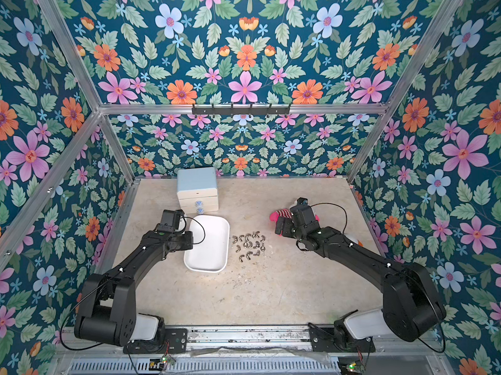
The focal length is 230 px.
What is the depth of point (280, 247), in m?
0.97
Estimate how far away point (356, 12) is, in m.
0.71
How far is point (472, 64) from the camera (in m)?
0.64
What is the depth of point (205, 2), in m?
0.69
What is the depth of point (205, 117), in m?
1.00
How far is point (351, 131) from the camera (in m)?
1.05
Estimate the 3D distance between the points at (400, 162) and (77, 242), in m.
1.29
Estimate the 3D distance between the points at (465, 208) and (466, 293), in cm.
24.7
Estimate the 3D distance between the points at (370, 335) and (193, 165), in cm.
98.4
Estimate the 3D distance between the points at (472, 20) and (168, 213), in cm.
103.8
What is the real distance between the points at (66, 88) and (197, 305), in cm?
89.0
